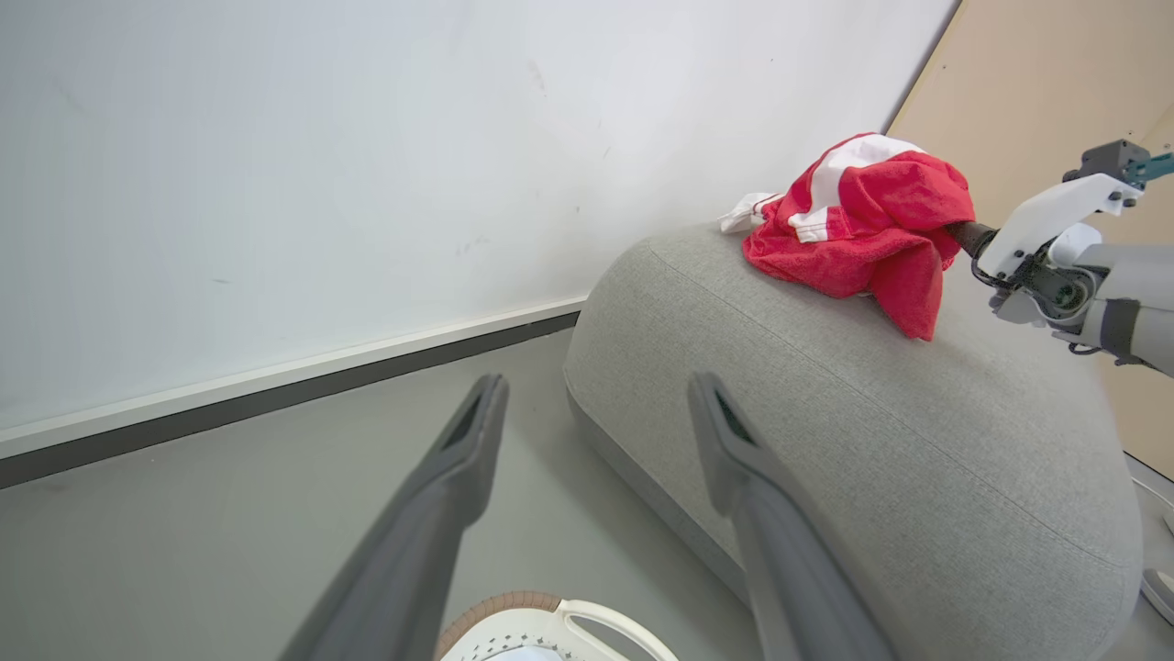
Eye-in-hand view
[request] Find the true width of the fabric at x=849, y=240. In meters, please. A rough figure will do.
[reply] about 0.17 m
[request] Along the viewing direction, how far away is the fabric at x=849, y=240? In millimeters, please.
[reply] about 422 mm
